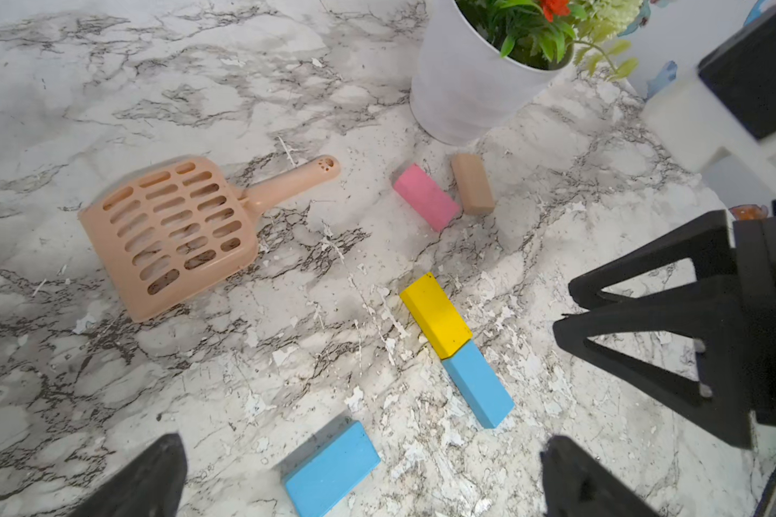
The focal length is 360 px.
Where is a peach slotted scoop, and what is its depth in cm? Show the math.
Pixel: (170, 229)
Edges: (190, 156), (248, 265)
Size in the image = √((248 − 190)² + (265 − 156)²) = 123 px
Actual size ≈ 8.6 cm
Depth = focal length × actual size / size in the image = 360 × 8.6 / 123 = 25.2 cm
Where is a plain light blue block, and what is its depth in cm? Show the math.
Pixel: (342, 462)
Edges: (315, 453), (347, 493)
Size in the image = √((347 − 315)² + (493 − 453)²) = 51 px
Actual size ≈ 3.0 cm
Depth = focal length × actual size / size in the image = 360 × 3.0 / 51 = 21.2 cm
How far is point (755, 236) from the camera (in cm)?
15.0
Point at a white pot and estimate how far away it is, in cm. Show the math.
Pixel: (471, 88)
Edges: (428, 25), (509, 118)
Size in the image = √((509 − 428)² + (118 − 25)²) = 123 px
Actual size ≈ 10.9 cm
Depth = focal length × actual size / size in the image = 360 × 10.9 / 123 = 31.9 cm
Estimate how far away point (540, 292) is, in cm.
35.7
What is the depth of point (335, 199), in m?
0.322
